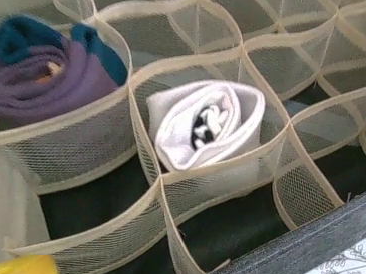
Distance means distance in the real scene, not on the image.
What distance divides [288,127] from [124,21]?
0.131 m

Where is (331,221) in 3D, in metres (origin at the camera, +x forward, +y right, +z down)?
(0.165, 0.065, 0.037)

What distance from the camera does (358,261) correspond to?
25.3cm

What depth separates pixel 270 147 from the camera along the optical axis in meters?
0.212

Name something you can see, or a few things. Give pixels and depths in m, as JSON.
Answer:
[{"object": "white sock", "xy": [205, 122], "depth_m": 0.220}]

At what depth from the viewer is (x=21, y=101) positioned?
223mm

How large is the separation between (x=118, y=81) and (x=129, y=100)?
1.9 centimetres

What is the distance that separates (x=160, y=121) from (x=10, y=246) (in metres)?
0.090

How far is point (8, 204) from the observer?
0.663 ft

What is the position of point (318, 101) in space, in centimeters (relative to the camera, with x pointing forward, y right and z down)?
(30.6, 11.0, -2.9)

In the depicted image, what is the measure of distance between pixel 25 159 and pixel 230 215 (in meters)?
0.132

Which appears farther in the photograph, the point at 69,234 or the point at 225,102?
the point at 69,234

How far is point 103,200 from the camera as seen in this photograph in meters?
0.279

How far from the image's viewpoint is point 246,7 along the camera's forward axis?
0.982 feet

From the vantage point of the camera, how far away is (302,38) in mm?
255

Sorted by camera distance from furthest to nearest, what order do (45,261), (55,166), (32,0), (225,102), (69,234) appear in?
(32,0), (69,234), (55,166), (225,102), (45,261)

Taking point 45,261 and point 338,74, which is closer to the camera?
point 45,261

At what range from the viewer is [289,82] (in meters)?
0.290
